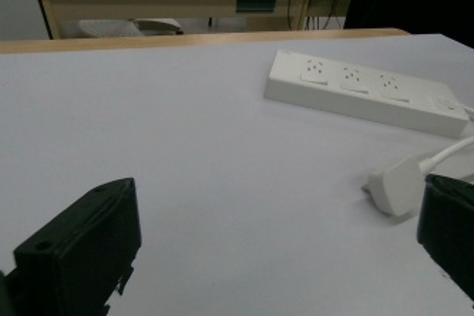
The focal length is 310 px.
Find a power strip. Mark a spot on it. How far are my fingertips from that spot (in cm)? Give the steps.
Where the fingertips would meet: at (274, 188), depth ≈ 11.2 cm
Power strip: at (370, 94), depth ≈ 32.7 cm
Ahead = object depth - fingertip depth = 32.7 - 11.2 = 21.5 cm
Right of the fingertips ≈ 12.3 cm
Down from the fingertips ≈ -8.7 cm
Straight-line distance = √(ahead² + right² + down²) = √(21.5² + 12.3² + (-8.7)²) = 26.3 cm
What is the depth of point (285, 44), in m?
0.48
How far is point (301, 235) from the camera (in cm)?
20.7
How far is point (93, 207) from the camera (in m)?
0.07
